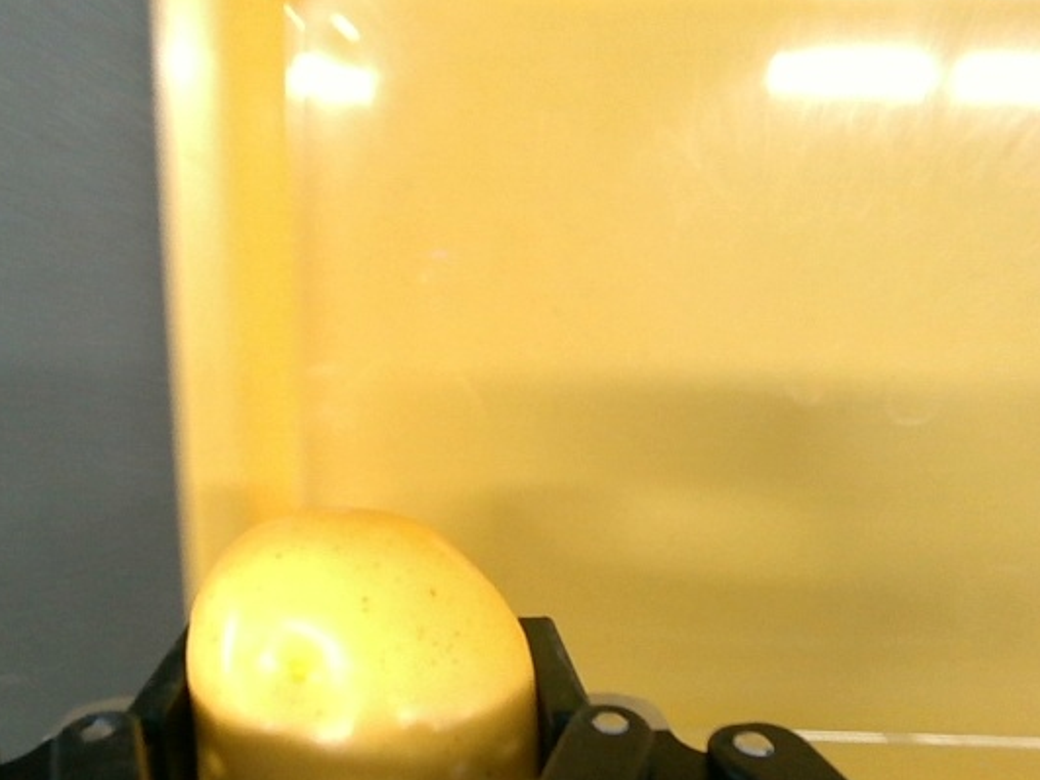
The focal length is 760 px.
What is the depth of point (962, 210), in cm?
20.0
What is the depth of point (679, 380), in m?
0.211
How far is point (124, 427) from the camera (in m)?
0.221
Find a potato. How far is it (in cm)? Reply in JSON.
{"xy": [362, 673], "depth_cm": 11.6}
